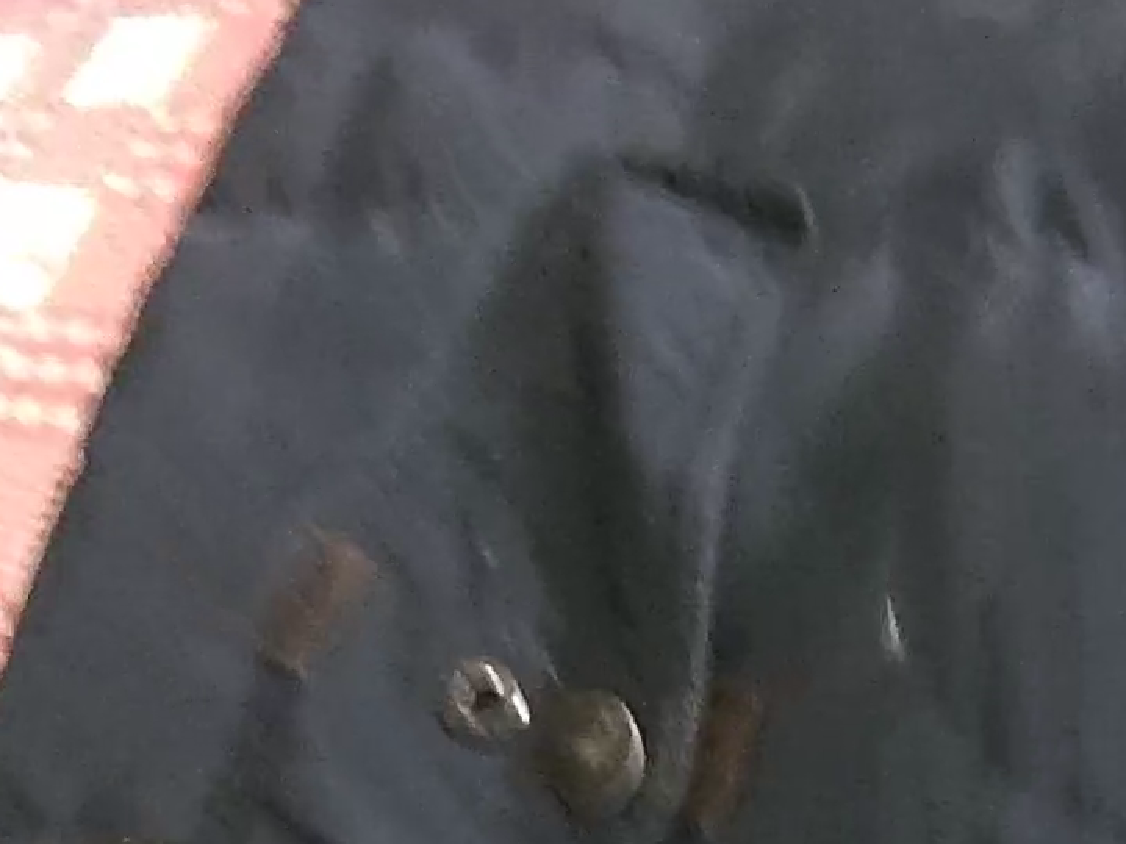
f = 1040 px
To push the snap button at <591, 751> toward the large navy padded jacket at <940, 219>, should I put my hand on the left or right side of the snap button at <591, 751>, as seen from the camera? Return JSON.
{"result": "left"}
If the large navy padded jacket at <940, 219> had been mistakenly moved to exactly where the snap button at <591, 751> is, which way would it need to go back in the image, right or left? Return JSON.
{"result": "right"}
